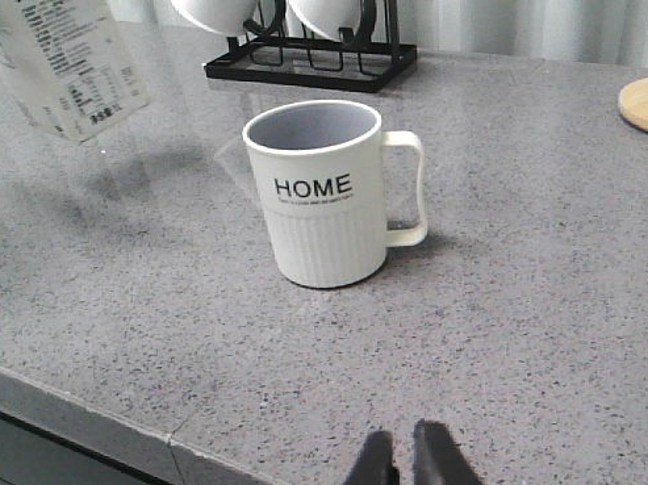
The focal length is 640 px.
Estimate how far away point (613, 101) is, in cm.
62.0
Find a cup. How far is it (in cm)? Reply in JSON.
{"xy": [302, 187], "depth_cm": 35.3}
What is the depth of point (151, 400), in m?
0.34
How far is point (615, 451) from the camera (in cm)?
29.0
